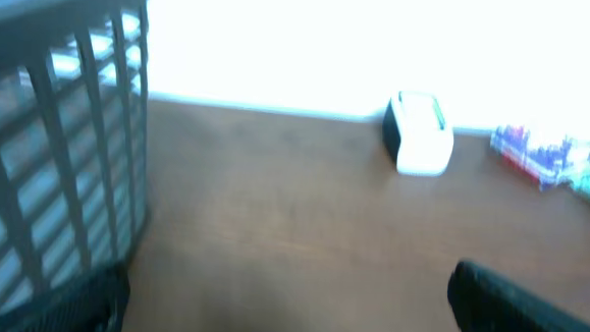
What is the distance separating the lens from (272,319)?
1.028 feet

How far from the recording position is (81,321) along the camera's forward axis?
0.077 m

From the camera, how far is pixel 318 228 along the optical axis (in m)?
0.412

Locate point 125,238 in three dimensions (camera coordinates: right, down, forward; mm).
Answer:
(-153, 66, 294)

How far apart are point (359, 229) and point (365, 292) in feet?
0.290

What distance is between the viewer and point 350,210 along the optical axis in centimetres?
44.8

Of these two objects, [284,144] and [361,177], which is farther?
[284,144]

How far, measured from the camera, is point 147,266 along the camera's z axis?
33.6 centimetres

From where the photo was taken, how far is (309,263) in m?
0.370

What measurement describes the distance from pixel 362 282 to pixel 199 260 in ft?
0.579

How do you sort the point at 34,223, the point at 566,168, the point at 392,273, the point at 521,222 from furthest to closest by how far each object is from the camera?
the point at 566,168 → the point at 521,222 → the point at 392,273 → the point at 34,223

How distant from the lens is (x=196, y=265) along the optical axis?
1.135 ft

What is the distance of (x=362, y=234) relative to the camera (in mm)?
416

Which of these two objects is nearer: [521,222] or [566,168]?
[521,222]

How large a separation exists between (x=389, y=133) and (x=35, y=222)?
0.511 m

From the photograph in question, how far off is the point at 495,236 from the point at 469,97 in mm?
318

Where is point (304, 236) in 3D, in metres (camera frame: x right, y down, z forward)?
(0.011, 0.085, 0.399)

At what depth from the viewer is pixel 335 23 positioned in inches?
22.08

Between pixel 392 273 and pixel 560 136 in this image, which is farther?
pixel 560 136

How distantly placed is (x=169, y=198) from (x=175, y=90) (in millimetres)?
284

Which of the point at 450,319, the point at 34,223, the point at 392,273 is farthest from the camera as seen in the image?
the point at 392,273

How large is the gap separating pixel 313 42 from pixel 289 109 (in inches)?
5.33

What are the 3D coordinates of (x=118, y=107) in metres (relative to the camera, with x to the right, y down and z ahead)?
(-0.115, -0.038, 0.211)
